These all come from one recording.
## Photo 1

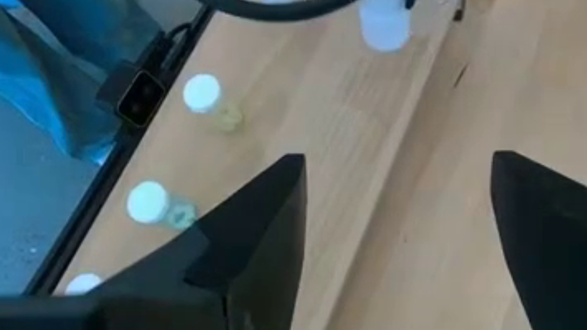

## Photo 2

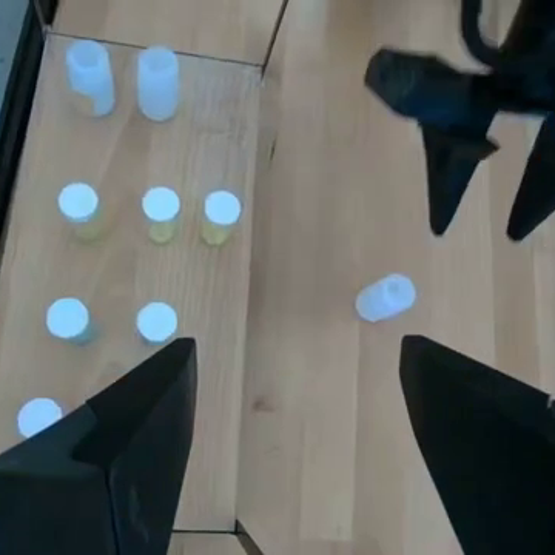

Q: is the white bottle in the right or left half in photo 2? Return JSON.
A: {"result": "left"}
